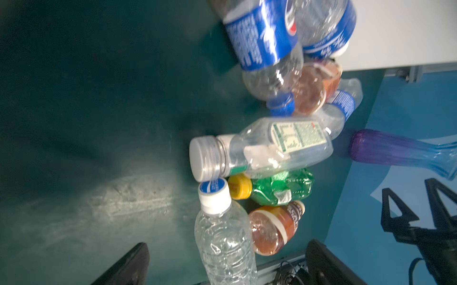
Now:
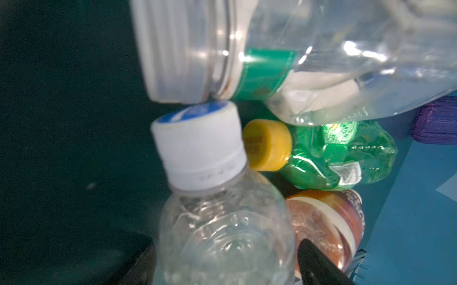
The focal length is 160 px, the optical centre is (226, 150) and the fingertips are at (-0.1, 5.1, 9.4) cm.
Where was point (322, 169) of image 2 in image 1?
[268, 196]
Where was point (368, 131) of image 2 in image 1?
[296, 171]
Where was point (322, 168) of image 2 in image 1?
[269, 195]
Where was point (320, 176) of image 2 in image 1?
[267, 200]
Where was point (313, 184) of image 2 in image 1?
[266, 203]
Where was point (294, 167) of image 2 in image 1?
[254, 195]
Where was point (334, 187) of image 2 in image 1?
[275, 204]
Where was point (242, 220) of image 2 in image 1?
[228, 224]
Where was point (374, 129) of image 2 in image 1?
[299, 170]
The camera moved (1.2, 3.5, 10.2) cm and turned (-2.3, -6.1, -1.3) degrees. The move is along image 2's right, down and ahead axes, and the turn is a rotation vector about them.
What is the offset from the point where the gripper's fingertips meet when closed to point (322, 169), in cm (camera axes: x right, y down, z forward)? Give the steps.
Match in image 1: (268, 196)
Lens distortion: small
With the camera's turn undone = (268, 196) rotated by (2.3, 6.1, 1.3) degrees = (285, 192)
Disparity in x = 285 - 322 = -37 px
Pixels from centre = 285 - 226 = 59 px
Depth = (focal length · move right - pixels from centre · move ahead) / disparity = (160 · 1.2 - 59 · 10.2) / (-37) = (192 - 601.8) / (-37) = -409.8 / (-37) = 11.1 cm
Right of the camera = (x - centre x) · depth / focal length = (322 - 226) · 11.1 / 160 = 6.7 cm
Down from the camera = (y - centre y) · depth / focal length = (169 - 150) · 11.1 / 160 = 1.3 cm
Offset = (right, down, depth) - fingertips = (6.7, 1.3, 11.1) - (-0.1, 5.1, 9.4) = (6.8, -3.8, 1.7) cm
If I closed now, would that point be between the fingertips? no
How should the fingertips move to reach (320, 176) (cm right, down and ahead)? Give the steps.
Match in image 1: (267, 200)
Lens distortion: small
With the camera's turn undone = (267, 200) rotated by (2.3, 6.1, 1.3) degrees = (284, 196)
Disparity in x = 284 - 320 = -36 px
Pixels from centre = 284 - 226 = 58 px
Depth = (focal length · move right - pixels from centre · move ahead) / disparity = (160 · 1.2 - 58 · 10.2) / (-36) = (192 - 591.6) / (-36) = -399.6 / (-36) = 11.1 cm
Right of the camera = (x - centre x) · depth / focal length = (320 - 226) · 11.1 / 160 = 6.5 cm
Down from the camera = (y - centre y) · depth / focal length = (176 - 150) · 11.1 / 160 = 1.8 cm
Offset = (right, down, depth) - fingertips = (6.5, 1.8, 11.1) - (-0.1, 5.1, 9.4) = (6.6, -3.3, 1.7) cm
If I closed now, would that point be between the fingertips? no
